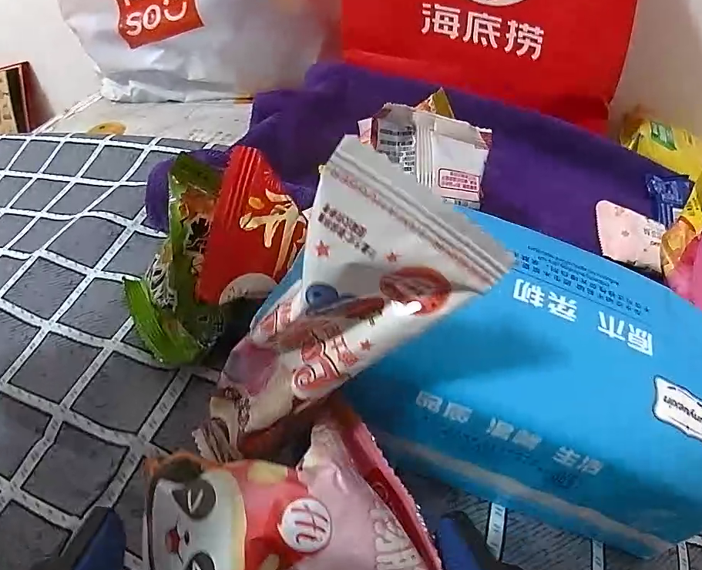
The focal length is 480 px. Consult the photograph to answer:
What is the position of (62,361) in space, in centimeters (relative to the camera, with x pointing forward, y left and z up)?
(18.0, 12.6, -2.9)

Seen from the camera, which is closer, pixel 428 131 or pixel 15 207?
pixel 428 131

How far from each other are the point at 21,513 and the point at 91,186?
0.759 feet

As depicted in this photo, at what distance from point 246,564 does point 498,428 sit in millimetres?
72

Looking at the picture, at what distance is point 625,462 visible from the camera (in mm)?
105

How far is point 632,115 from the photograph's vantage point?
0.383 metres

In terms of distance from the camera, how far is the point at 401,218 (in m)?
0.086

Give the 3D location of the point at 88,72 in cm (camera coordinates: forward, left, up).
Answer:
(59.9, 37.5, 35.0)

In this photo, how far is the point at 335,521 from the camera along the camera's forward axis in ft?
0.296

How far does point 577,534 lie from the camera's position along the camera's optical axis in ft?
0.444

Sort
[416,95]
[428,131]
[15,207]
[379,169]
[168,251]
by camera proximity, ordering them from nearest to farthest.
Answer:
[379,169], [168,251], [428,131], [15,207], [416,95]

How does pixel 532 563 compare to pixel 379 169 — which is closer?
pixel 379 169

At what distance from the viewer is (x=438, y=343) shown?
4.89 inches

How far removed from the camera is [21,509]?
0.408 ft

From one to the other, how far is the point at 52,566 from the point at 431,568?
0.083 m

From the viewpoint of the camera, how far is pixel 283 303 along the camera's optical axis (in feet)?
0.366

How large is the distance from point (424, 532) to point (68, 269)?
0.725ft

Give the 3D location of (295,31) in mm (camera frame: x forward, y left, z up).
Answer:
(378, 39, 227)

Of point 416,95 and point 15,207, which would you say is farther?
point 416,95

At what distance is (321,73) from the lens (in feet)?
1.174

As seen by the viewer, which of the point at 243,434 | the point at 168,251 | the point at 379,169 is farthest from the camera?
the point at 168,251

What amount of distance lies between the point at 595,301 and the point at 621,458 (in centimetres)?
5.2

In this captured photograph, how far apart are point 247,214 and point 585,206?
24.0 centimetres
